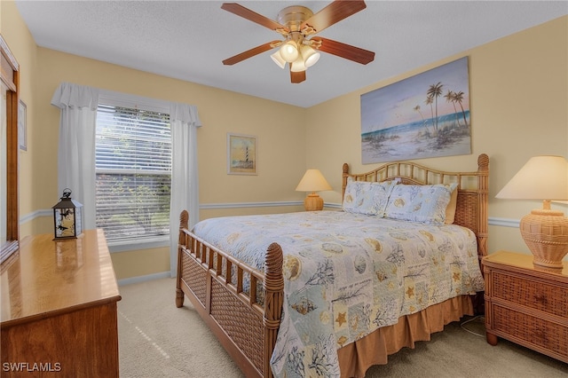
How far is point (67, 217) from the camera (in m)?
1.68
